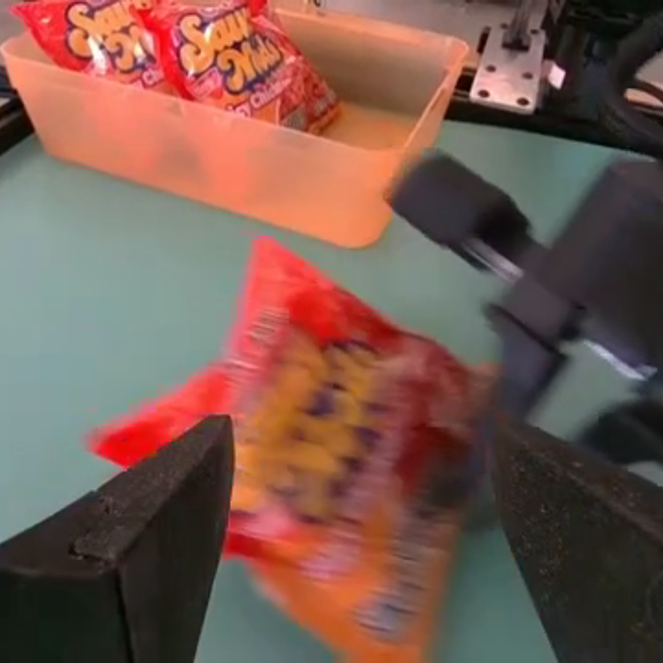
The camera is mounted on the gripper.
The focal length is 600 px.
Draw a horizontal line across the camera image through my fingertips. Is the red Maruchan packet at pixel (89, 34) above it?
yes
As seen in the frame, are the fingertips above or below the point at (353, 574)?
above
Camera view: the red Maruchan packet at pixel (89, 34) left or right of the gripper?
left
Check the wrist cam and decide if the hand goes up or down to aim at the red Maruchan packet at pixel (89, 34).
up
